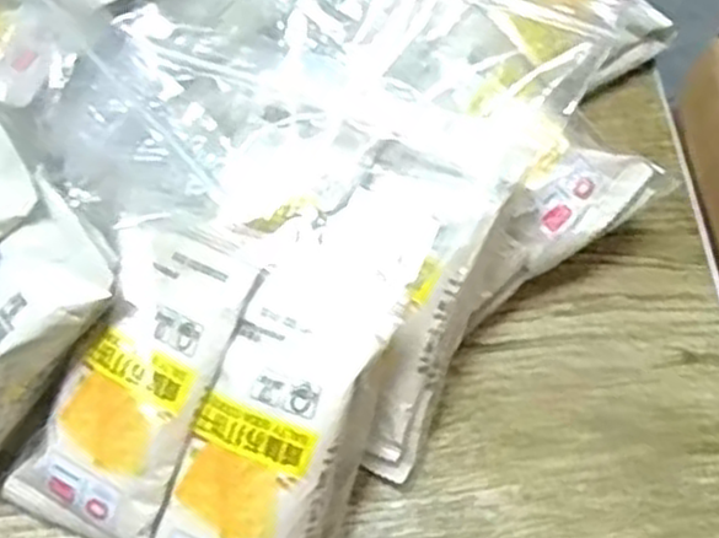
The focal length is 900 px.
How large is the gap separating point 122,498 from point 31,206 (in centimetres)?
11.4

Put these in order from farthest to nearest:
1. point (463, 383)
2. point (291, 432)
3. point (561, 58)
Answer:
point (463, 383) > point (561, 58) > point (291, 432)

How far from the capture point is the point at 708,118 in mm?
408

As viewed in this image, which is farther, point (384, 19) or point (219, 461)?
point (384, 19)

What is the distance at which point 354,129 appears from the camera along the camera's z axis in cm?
35.4

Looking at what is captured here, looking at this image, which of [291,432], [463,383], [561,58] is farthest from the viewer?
[463,383]

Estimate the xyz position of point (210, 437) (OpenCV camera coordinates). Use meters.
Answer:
(-0.054, 0.062, 0.325)

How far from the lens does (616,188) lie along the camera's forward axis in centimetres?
38.3

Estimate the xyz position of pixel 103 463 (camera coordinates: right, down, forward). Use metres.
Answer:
(-0.095, 0.072, 0.330)

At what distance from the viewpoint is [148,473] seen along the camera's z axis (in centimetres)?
32.7

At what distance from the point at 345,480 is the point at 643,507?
123 mm

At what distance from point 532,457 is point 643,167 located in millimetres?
132

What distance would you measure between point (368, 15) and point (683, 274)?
185mm

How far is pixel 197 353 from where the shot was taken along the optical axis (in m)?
0.325

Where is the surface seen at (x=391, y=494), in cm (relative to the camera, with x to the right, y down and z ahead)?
(1.3, 9.1, 36.3)

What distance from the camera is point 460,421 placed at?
37.8cm

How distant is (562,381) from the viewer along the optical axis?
39.0cm

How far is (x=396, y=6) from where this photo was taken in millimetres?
367

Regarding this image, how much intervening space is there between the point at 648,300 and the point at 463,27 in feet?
0.493

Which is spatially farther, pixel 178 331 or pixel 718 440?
pixel 718 440

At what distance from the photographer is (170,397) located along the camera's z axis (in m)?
0.326

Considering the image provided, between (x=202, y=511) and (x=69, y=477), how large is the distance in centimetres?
5.3
